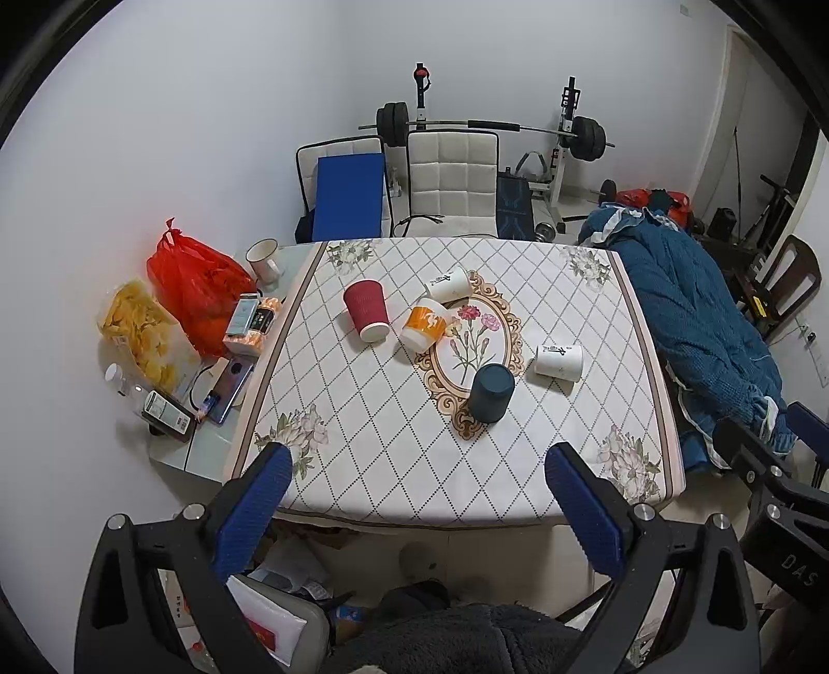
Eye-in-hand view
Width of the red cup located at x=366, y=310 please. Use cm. 7cm
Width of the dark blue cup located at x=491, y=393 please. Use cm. 6cm
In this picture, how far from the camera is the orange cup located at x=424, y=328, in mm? 591mm
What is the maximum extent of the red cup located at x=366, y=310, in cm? 13cm
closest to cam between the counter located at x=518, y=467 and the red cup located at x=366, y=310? The counter
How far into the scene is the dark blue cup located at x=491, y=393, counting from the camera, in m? 0.47m
